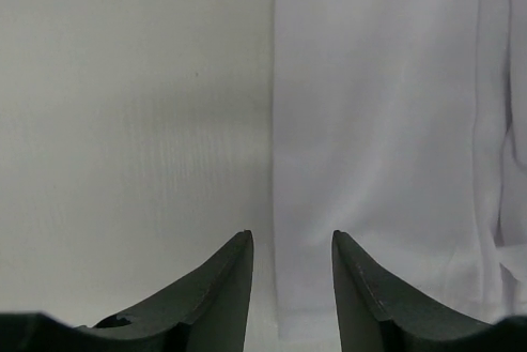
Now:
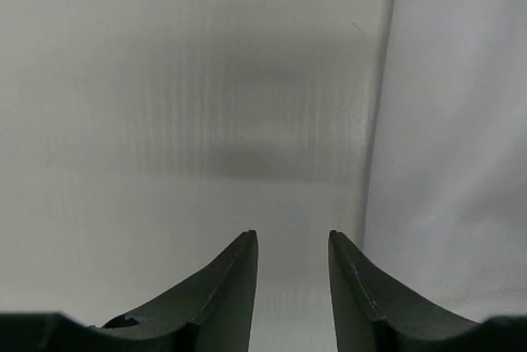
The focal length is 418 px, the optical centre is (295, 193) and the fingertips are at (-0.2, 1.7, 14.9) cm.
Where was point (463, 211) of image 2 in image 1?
[351, 225]
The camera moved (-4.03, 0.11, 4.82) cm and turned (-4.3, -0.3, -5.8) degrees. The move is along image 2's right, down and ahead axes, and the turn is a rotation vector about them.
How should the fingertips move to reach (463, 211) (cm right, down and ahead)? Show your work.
Match in image 1: (351, 225)
Lens distortion: small
Corrected for the turn = (351, 225) rotated by (4.3, 0.3, 5.8) degrees = (351, 199)
Shift in x = 351 - 463 = -112 px
Pixels from centre = 351 - 295 = 56 px
Depth = (focal length * move right - pixels from centre * move ahead) / shift = (418 * (-4.03) - 56 * 4.82) / (-112) = (-1684.54 - 269.92) / (-112) = -1954.46 / (-112) = 17.5 cm
Right of the camera = (x - centre x) * depth / focal length = (463 - 295) * 17.5 / 418 = 7.0 cm
Down from the camera = (y - centre y) * depth / focal length = (211 - 193) * 17.5 / 418 = 0.8 cm
Offset = (right, down, depth) - fingertips = (7.0, 0.8, 17.5) - (-0.2, 1.7, 14.9) = (7.2, -0.9, 2.6) cm
If I closed now, would that point be between the fingertips? no
